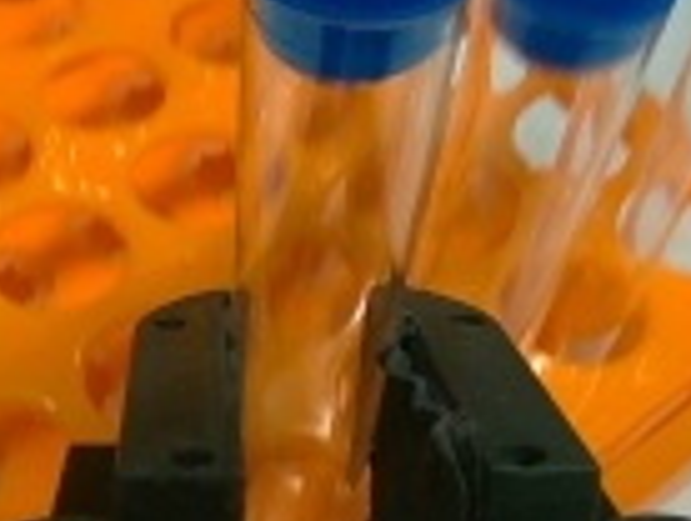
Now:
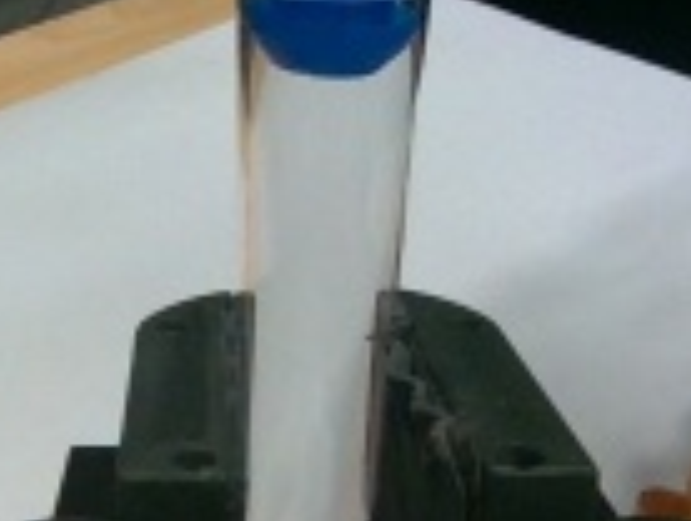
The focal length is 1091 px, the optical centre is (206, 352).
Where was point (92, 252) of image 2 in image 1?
out of view
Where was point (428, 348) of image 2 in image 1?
on the gripper
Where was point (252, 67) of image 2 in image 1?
moved
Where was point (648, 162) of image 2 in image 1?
out of view
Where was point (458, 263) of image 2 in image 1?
out of view
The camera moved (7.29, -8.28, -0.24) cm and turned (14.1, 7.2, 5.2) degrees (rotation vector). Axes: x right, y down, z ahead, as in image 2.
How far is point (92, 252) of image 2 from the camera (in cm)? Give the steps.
In image 1: out of view, so can't triangulate
Depth ≈ 38.6 cm
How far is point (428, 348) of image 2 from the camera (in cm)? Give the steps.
In image 1: it moves with the camera, so can't triangulate
Depth ≈ 9.0 cm
